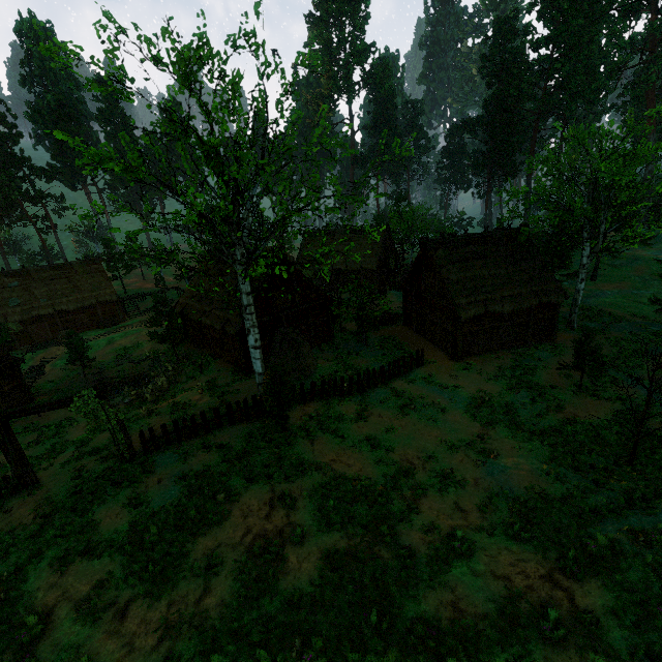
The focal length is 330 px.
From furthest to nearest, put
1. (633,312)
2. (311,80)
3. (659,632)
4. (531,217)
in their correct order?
(311,80), (633,312), (531,217), (659,632)

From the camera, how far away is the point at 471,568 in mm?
9117

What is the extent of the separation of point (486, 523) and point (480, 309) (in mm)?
14100

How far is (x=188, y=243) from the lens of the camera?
15406 mm

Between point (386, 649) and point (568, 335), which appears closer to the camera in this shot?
point (386, 649)

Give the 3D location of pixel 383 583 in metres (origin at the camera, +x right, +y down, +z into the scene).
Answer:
(1.39, 6.73, 8.81)

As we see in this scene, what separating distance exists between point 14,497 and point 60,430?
8.51 metres

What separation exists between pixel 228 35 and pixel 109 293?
3692 centimetres

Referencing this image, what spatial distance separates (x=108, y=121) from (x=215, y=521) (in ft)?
269

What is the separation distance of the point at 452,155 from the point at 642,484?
71.3 m

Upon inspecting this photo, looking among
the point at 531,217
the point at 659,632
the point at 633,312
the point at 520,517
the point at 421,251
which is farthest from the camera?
the point at 633,312

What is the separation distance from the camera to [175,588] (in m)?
9.30

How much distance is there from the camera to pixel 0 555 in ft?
35.3

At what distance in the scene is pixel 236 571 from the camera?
9.48 metres

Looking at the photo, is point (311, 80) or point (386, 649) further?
point (311, 80)

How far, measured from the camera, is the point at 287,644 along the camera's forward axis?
7.68 metres

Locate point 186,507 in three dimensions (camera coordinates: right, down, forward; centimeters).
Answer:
(-519, 635, 1191)

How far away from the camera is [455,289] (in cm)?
2234

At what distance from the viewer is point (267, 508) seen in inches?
461

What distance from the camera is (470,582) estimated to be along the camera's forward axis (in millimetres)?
8711

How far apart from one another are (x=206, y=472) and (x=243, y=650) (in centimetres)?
671

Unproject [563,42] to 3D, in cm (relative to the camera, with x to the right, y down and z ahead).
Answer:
(3617, -4488, 5156)

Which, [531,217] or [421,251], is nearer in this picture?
[531,217]
